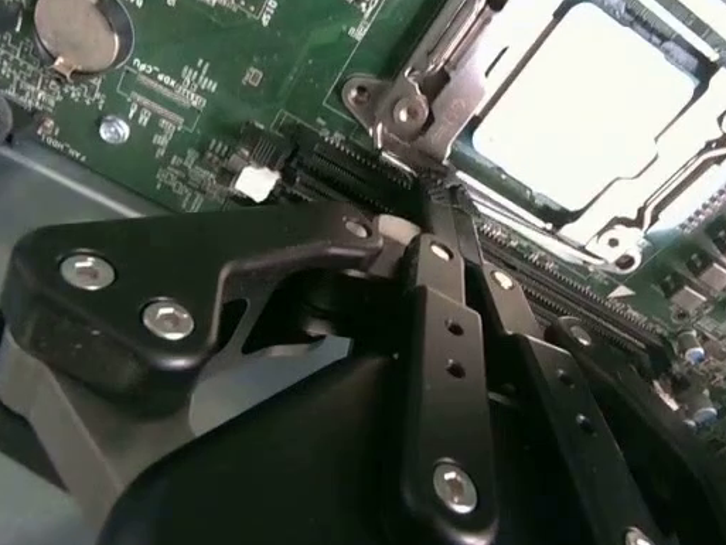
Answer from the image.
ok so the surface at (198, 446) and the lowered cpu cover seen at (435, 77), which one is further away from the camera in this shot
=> The lowered cpu cover seen at (435, 77)
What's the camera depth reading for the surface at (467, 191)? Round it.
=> 6 inches
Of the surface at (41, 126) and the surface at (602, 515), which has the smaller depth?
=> The surface at (602, 515)
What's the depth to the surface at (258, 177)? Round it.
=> 6 inches
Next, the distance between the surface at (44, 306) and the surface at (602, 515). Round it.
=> 3 inches
